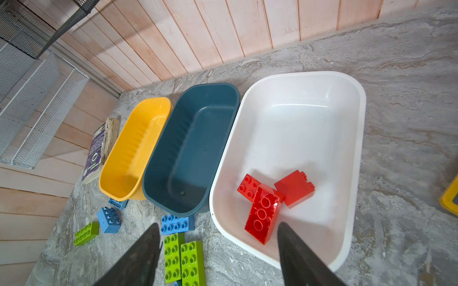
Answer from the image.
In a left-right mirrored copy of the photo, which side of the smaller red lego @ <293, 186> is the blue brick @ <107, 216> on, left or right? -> right
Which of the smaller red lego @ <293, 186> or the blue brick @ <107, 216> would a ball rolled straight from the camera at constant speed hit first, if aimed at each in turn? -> the smaller red lego
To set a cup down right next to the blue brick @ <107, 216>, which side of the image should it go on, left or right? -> left
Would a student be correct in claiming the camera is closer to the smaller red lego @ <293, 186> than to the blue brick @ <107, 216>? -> yes
